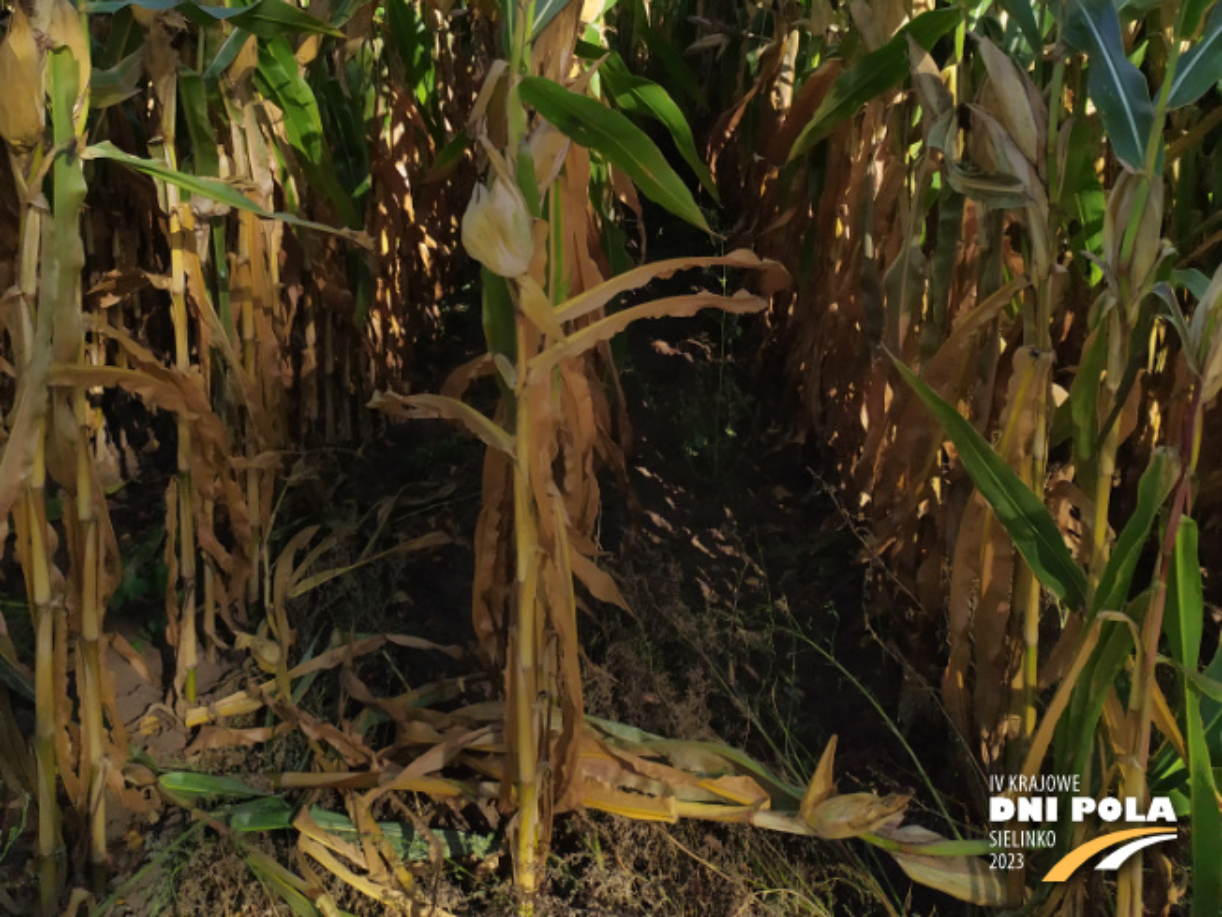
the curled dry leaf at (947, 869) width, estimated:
6 centimetres
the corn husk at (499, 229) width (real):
9 centimetres
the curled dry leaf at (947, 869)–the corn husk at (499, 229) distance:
120 centimetres
